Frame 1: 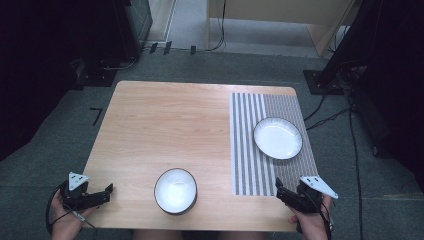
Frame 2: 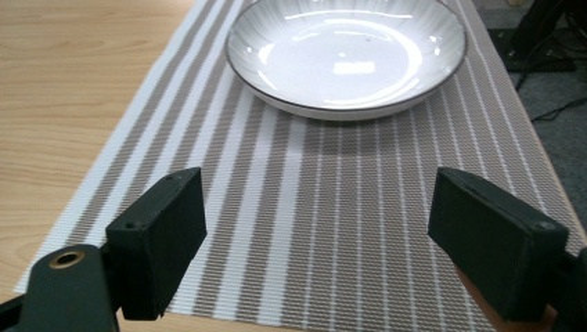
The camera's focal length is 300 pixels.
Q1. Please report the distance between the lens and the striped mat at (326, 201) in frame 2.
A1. 7.2 inches.

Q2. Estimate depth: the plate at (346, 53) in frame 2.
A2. 10.2 inches.

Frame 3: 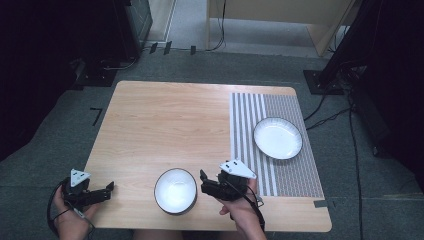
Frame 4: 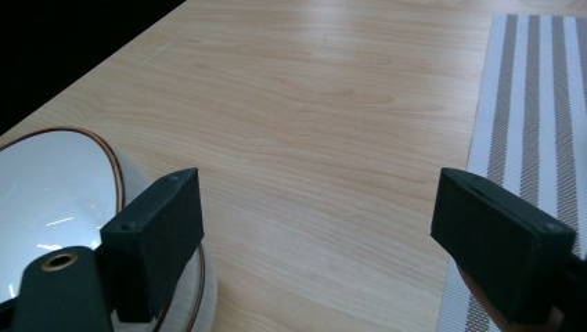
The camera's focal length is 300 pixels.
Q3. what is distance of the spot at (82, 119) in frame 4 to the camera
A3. 14.2 inches.

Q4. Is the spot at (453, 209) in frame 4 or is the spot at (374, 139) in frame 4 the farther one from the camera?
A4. The spot at (374, 139) in frame 4.

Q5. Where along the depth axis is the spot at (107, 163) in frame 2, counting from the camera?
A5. 8.5 inches.

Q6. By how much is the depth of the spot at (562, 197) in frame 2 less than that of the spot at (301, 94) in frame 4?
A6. 6.4 inches.

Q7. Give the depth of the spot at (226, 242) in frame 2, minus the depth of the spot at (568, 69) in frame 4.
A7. -4.9 inches.

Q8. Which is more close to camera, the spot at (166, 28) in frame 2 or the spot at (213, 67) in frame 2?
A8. The spot at (213, 67) in frame 2.

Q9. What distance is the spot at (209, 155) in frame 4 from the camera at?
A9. 11.6 inches.

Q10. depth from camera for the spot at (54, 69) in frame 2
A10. 11.6 inches.

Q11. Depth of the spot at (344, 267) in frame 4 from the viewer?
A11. 8.2 inches.

